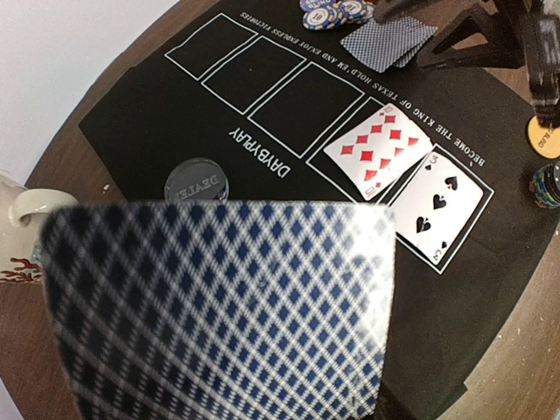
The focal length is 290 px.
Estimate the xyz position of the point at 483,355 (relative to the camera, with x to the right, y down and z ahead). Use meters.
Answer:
(0.163, 0.115, 0.191)

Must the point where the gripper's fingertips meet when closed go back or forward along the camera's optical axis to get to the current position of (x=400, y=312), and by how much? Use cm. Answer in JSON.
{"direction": "forward", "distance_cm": 11.4}

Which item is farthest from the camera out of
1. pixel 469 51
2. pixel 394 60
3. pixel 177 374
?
pixel 394 60

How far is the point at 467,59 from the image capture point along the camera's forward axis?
155 mm

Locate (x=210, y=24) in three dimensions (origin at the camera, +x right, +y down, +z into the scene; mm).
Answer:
(-101, -251, 314)

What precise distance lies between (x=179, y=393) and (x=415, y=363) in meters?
0.205

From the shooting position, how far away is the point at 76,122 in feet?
1.079

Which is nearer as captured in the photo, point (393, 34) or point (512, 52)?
point (512, 52)

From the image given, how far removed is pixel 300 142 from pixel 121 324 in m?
0.239

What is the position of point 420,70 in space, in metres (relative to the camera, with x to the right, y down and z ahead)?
(0.139, -0.156, 0.262)

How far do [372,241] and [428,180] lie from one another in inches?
8.23

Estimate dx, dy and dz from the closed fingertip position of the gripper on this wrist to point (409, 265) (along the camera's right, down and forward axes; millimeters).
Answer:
(94, -15, 124)

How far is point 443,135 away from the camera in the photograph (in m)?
0.241

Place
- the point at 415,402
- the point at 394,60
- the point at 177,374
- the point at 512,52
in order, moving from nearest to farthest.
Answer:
the point at 177,374 → the point at 512,52 → the point at 415,402 → the point at 394,60

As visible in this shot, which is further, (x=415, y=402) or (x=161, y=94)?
(x=161, y=94)

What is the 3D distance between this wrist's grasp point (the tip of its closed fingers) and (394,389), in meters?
0.148

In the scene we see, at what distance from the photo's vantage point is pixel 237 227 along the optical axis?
0.146 feet

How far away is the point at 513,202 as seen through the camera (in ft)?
0.707

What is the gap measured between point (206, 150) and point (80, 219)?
248 mm

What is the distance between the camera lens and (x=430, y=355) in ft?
0.634

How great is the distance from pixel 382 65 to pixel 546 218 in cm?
22.5

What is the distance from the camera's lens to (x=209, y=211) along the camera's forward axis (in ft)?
0.141

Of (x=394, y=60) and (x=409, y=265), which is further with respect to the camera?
(x=394, y=60)

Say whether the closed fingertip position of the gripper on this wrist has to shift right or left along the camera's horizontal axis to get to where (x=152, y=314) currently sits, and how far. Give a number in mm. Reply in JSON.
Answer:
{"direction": "left", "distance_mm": 22}

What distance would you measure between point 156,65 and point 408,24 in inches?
12.03

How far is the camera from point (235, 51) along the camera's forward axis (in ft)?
0.982

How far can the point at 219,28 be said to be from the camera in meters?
0.311
